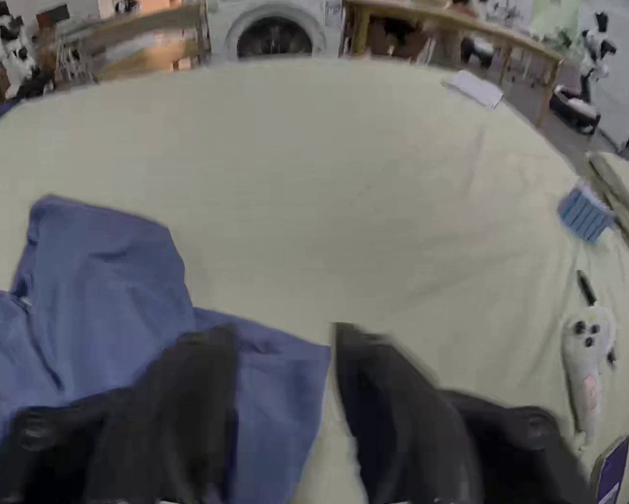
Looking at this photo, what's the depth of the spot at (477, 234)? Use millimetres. 283 millimetres
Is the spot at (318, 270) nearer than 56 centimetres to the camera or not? yes
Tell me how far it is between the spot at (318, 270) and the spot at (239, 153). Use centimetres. 20.2 centimetres
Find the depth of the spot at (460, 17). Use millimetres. 885 millimetres
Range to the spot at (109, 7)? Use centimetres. 269.4 centimetres
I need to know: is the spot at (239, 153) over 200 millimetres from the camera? yes
